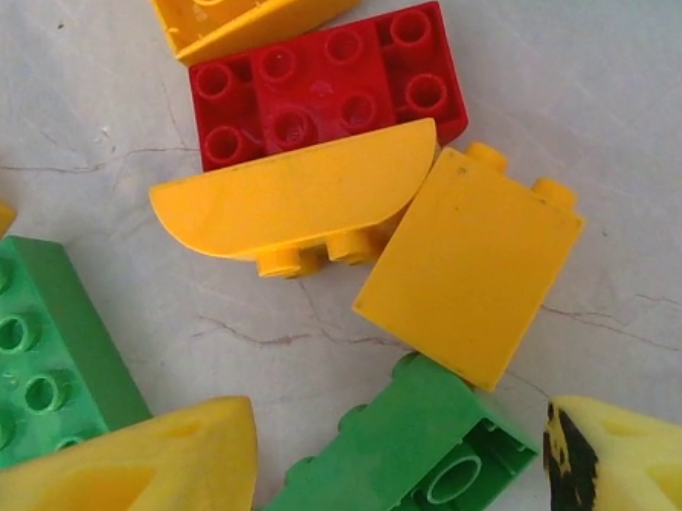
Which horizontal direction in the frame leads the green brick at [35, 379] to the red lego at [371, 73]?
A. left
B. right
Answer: B. right
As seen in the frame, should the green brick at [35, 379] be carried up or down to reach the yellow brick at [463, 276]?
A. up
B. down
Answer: A. up
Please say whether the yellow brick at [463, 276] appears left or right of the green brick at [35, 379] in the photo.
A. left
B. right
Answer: B. right
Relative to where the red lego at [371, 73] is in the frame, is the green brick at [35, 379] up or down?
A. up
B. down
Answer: B. down
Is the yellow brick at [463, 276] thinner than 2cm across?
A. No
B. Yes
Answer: A. No
